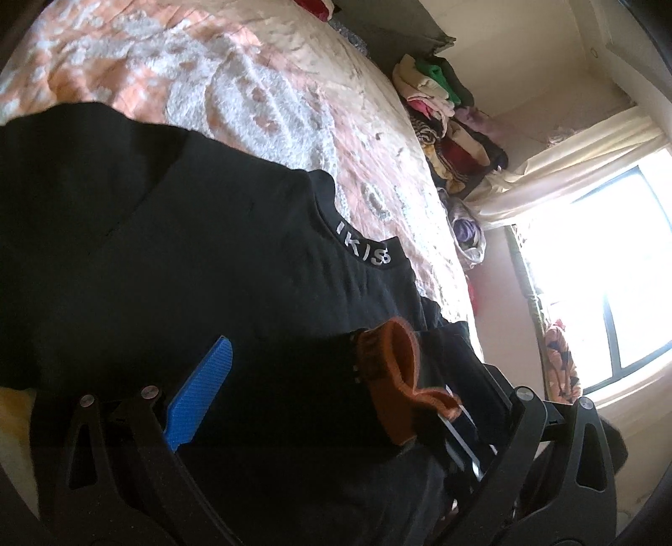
Give me the range from the camera to the spot at 492,130. -> 55.9 in.
Along the viewing direction, how far away is the spot at 329,190? -> 8.8 in.
Quick one: how much further out is the spot at 258,339 than the spot at 166,227? -> 1.0 in.
Along the viewing direction, how far away is the spot at 266,191? -> 6.7 in.
